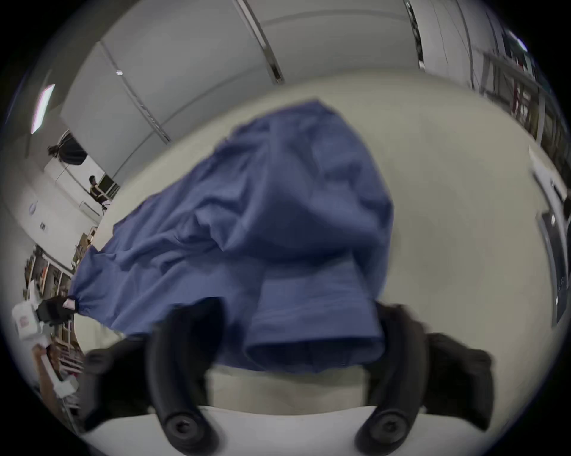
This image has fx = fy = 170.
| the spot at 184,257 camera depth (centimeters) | 13.2 |
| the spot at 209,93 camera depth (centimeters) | 86.7 |
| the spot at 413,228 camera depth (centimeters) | 9.7 |
